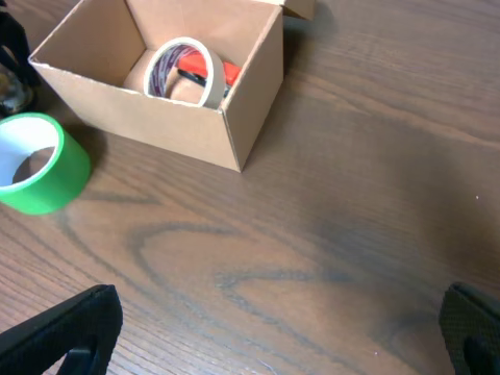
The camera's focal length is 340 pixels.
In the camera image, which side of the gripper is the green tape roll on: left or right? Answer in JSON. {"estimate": "left"}
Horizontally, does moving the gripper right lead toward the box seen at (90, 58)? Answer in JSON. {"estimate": false}
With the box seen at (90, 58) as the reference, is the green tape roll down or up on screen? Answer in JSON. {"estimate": "down"}
